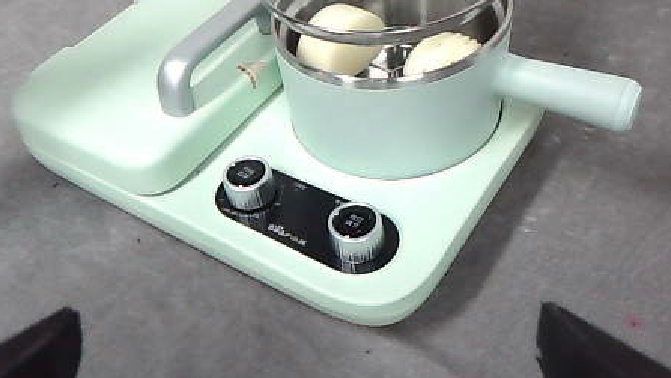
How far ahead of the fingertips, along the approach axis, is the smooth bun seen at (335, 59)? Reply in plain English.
The axial distance from the jaws to the smooth bun seen at (335, 59) is 0.326m.

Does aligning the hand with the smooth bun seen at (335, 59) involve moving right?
Yes.

